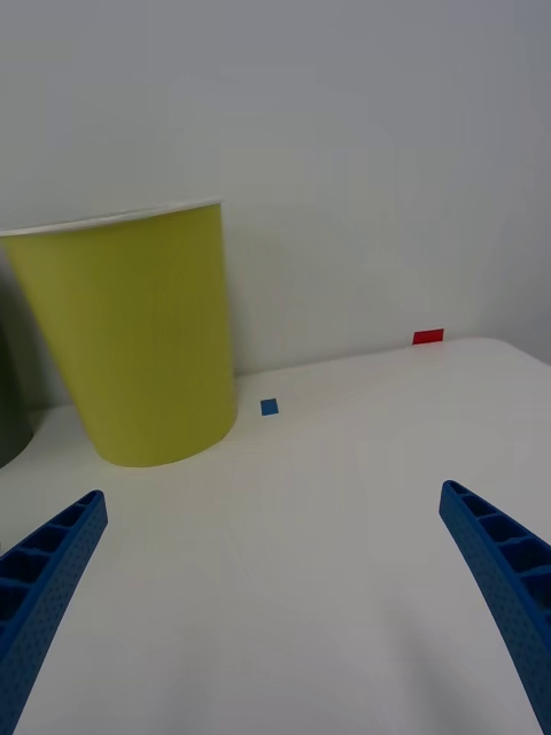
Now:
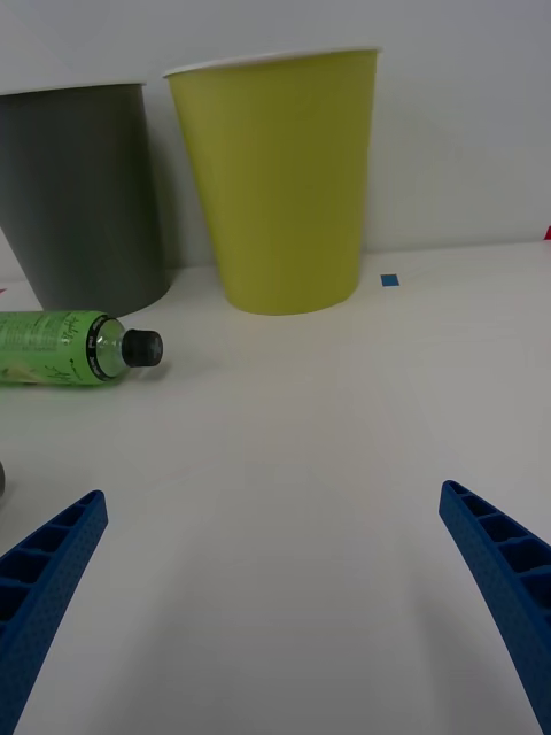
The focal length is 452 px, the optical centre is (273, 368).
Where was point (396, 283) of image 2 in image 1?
[276, 409]
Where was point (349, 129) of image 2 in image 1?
[201, 278]
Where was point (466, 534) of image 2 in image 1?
on the gripper
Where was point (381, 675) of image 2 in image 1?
out of view
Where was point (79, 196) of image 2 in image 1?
out of view
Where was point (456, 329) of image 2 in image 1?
[336, 464]
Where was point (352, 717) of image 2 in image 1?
out of view
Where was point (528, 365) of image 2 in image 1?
[408, 504]
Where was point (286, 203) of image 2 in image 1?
[143, 356]
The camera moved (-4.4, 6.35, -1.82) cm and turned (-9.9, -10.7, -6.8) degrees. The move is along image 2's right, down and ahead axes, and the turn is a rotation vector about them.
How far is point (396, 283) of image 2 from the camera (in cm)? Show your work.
Same point in image 1: (276, 409)
Lens distortion: small
Corrected for the turn = (276, 409) rotated by (9.9, 10.7, 6.8) degrees = (361, 336)
Disparity in y = 336 - 283 = 53 px
Pixels from centre = 336 - 368 = -32 px
Depth = (focal length · move down - pixels from centre · move ahead) / disparity = (452 · 6.35 - (-32) · (-1.82)) / 53 = (2870.2 - 58.24) / 53 = 2811.96 / 53 = 53.1 cm
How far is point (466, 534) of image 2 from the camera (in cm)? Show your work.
Same point in image 1: it moves with the camera, so can't triangulate
Depth by eye ≈ 12.7 cm
